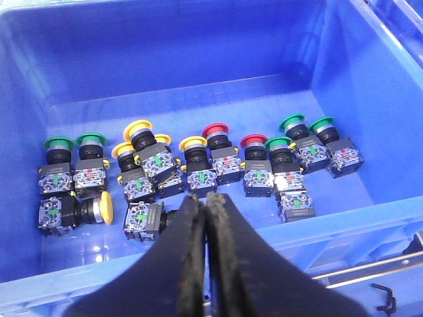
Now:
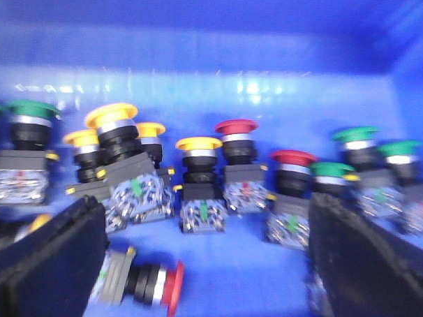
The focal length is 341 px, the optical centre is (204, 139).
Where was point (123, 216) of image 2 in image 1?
[152, 176]
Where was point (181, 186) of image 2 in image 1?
[185, 166]
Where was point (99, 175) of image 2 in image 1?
[135, 159]
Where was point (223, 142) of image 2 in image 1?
[208, 139]
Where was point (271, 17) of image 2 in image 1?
[225, 69]
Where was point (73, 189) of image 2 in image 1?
[121, 176]
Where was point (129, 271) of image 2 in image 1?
[161, 215]
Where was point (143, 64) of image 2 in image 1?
[152, 110]
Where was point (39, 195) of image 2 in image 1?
[102, 181]
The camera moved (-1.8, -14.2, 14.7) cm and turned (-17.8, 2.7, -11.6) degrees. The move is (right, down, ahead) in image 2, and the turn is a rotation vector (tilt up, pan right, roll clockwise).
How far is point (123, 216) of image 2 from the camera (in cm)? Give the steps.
In image 1: (152, 176)
Lens distortion: small
With the camera's turn undone = (152, 176) rotated by (17.8, -2.7, 11.6) degrees = (139, 56)
Disparity in y = 56 - 216 = -160 px
Pixels from centre = 56 - 139 = -83 px
Depth = (focal length × move down - pixels from centre × move ahead) / disparity = (341 × (-14.2) - (-83) × 14.7) / (-160) = (-4842.2 - (-1220.1)) / (-160) = -3622.1 / (-160) = 22.6 cm
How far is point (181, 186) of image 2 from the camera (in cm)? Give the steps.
In image 1: (185, 166)
Lens distortion: small
With the camera's turn undone = (185, 166) rotated by (17.8, -2.7, 11.6) degrees = (174, 53)
Disparity in y = 53 - 186 = -133 px
Pixels from centre = 53 - 139 = -86 px
Depth = (focal length × move down - pixels from centre × move ahead) / disparity = (341 × (-14.2) - (-86) × 14.7) / (-133) = (-4842.2 - (-1264.2)) / (-133) = -3578 / (-133) = 26.9 cm
